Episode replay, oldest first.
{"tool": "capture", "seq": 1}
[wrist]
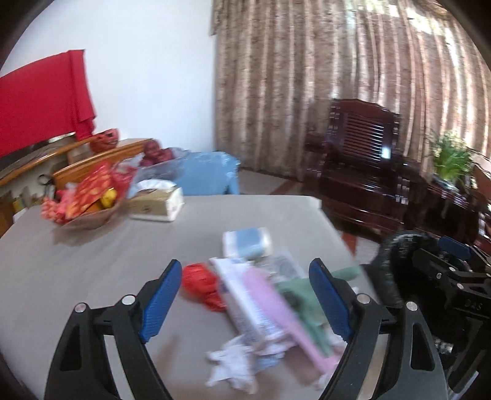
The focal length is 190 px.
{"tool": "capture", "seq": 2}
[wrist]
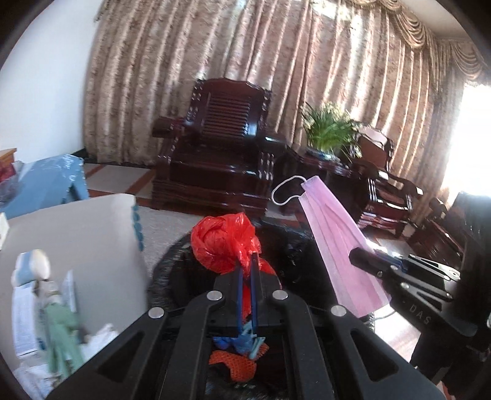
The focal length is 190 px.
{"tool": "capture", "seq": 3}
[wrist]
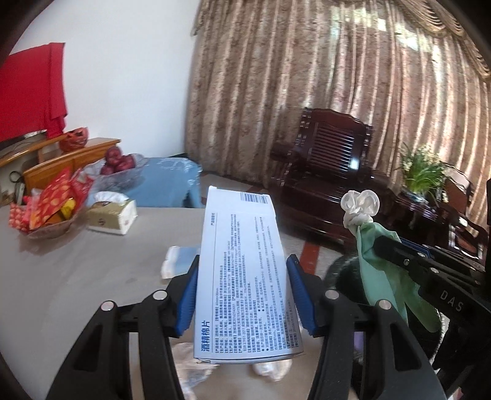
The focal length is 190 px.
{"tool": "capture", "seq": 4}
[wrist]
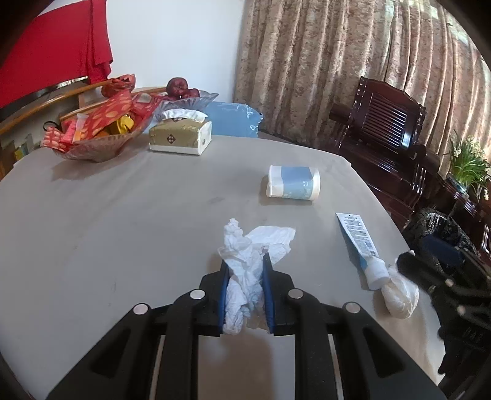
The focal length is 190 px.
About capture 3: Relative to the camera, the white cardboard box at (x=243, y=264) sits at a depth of 0.11 meters.
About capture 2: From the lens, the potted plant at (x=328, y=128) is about 1.19 meters away.
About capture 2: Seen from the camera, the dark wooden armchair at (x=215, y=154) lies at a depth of 1.38 meters.
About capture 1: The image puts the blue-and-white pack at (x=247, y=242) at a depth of 0.30 meters.
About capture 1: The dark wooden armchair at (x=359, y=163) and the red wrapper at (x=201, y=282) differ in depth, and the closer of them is the red wrapper.
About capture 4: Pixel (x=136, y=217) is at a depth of 0.21 meters.
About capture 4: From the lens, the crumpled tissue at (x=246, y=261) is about 0.11 meters away.
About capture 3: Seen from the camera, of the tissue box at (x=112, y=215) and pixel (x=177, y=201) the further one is pixel (x=177, y=201).
